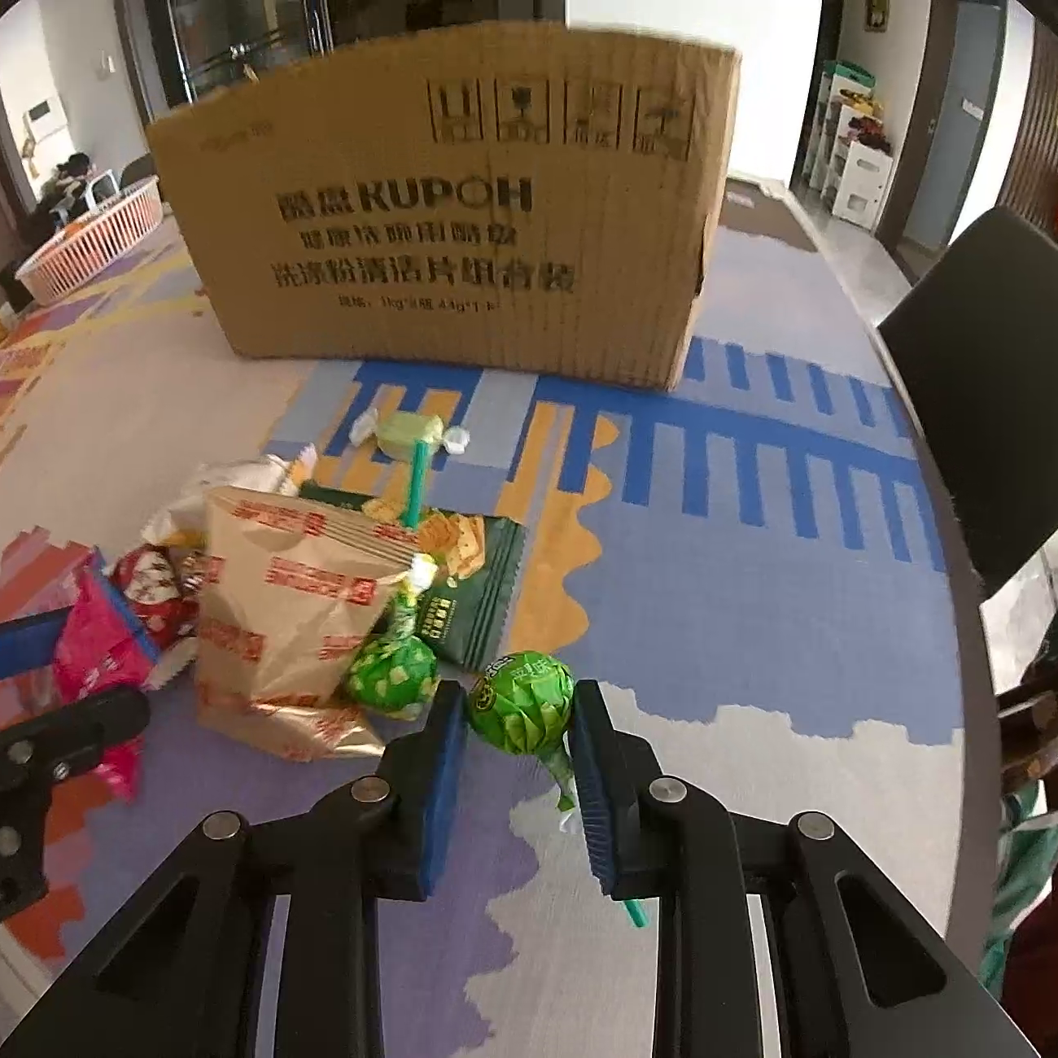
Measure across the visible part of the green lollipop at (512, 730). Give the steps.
True size: about 2.0 cm
Opposite edges: (475, 731), (565, 730)
Size in the image = sqrt((565 - 475)^2 + (731 - 730)^2) = 90 px
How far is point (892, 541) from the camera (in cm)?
16.4
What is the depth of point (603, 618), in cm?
15.5
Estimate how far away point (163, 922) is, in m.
0.043
